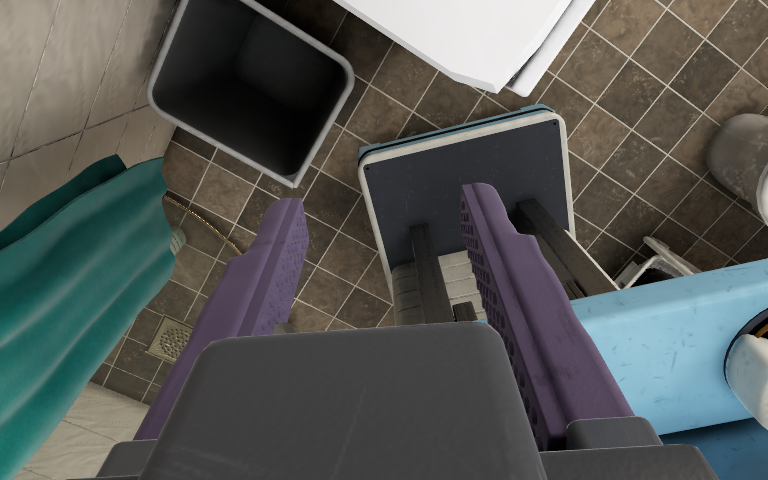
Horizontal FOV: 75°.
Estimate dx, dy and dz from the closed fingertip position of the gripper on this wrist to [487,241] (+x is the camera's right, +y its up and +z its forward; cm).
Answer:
(2.7, -0.9, -4.0)

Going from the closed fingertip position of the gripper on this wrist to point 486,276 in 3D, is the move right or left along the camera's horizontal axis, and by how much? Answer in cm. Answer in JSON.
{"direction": "right", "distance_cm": 2.5}

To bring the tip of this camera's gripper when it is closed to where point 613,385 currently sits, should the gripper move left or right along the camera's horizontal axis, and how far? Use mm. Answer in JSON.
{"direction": "right", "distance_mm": 38}

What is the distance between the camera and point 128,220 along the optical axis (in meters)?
0.755

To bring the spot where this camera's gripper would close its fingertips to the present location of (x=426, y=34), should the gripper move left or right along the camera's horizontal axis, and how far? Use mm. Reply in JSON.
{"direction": "right", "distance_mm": 31}

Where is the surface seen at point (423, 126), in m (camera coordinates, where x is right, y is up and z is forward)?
(0.119, 0.341, 1.495)

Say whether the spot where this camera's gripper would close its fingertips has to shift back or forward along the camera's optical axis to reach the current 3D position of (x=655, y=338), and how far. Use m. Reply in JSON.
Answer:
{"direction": "forward", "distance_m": 0.314}

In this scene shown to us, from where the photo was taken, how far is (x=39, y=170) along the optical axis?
81.8 cm

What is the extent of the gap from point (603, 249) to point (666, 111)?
46.9 cm

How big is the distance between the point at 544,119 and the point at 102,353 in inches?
43.19

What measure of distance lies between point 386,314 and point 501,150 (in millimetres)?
743

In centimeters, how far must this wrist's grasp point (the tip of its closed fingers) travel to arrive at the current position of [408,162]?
116.3

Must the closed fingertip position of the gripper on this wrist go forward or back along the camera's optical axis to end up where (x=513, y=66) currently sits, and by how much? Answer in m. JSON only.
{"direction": "forward", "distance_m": 0.202}

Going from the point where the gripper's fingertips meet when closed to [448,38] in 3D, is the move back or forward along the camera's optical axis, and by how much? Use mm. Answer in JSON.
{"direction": "forward", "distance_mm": 190}

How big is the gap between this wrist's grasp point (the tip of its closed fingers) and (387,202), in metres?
1.193

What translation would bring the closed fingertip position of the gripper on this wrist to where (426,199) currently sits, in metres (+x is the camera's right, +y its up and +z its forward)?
(0.116, 0.101, 1.188)

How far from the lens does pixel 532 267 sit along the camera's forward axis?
115mm

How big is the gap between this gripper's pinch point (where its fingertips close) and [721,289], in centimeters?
44.6

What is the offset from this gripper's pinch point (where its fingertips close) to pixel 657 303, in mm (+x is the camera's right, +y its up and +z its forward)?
(263, -70, 308)

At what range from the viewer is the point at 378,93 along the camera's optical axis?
145.3cm
